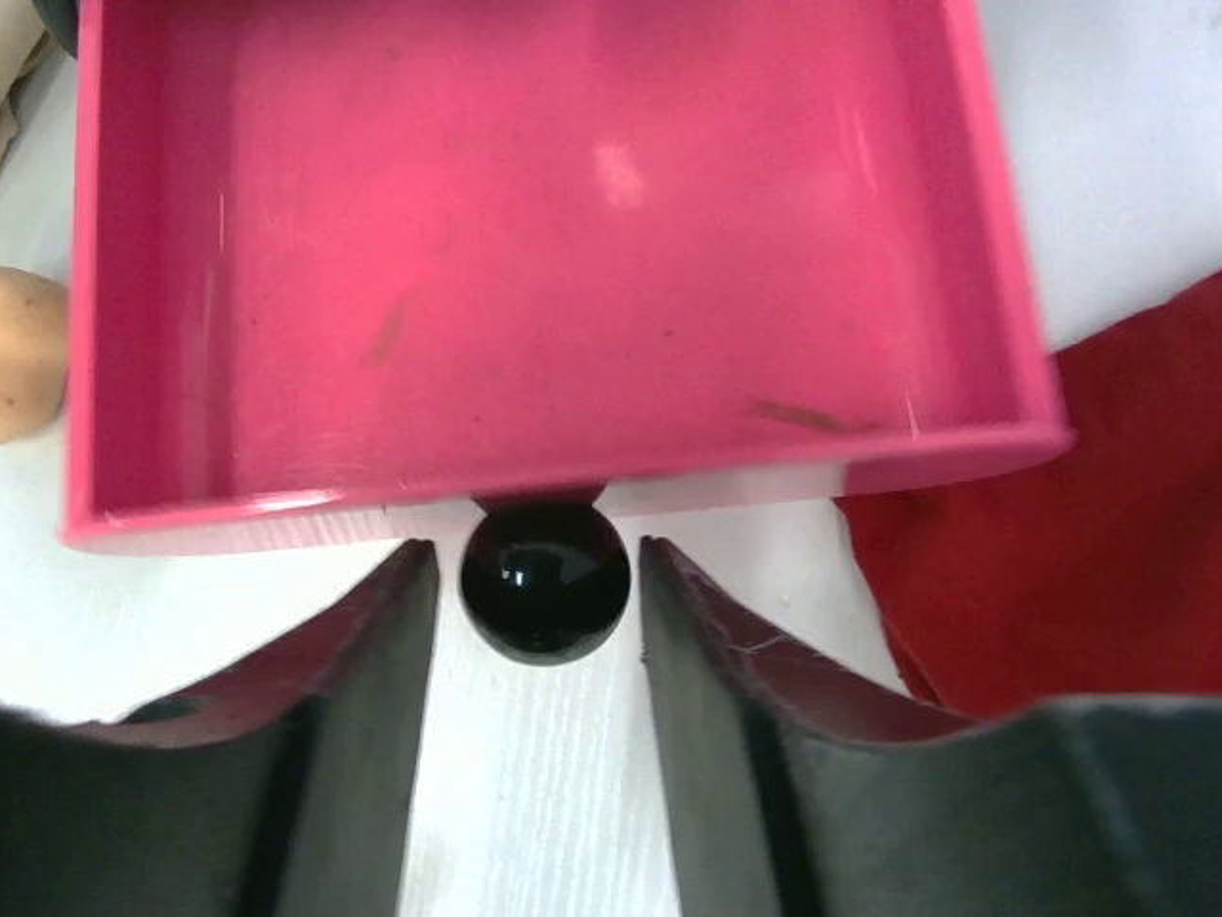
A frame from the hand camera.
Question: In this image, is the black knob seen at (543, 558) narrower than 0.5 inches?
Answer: no

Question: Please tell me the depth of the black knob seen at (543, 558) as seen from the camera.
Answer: 12.9 centimetres

